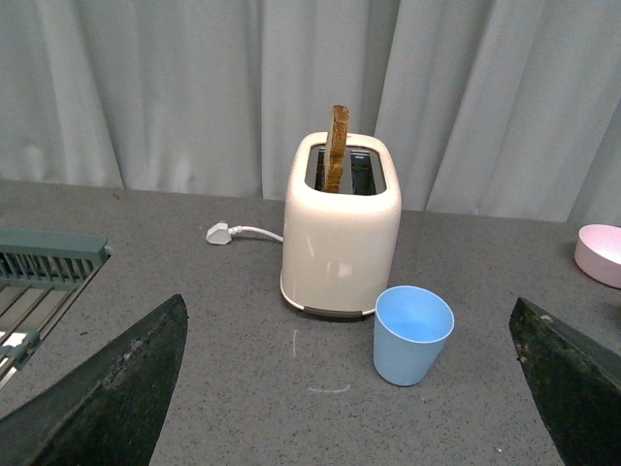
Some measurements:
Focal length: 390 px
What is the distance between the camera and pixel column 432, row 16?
541 mm.
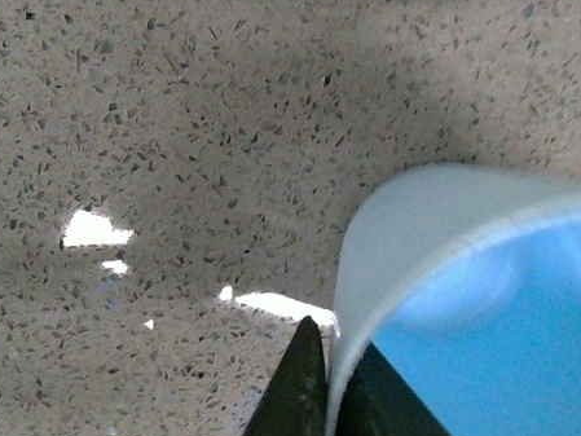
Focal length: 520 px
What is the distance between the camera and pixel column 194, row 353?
148 mm.
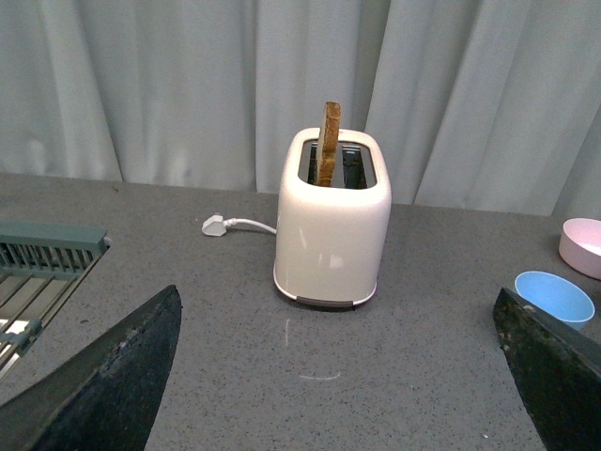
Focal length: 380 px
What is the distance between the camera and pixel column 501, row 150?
661 mm.
